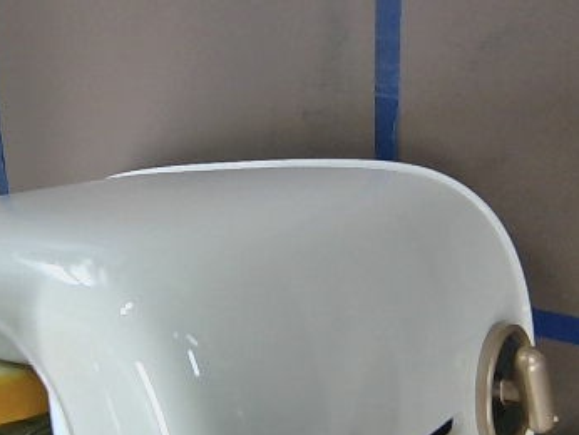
The depth of the surface at <171, 94> is 349 mm.
The scene depth at the surface at <387, 382> is 187 mm.
Along the camera's viewing axis, the surface at <556, 427> is 280 mm out.
Straight-line distance, the surface at <223, 291> to the surface at <556, 427>: 169 mm.
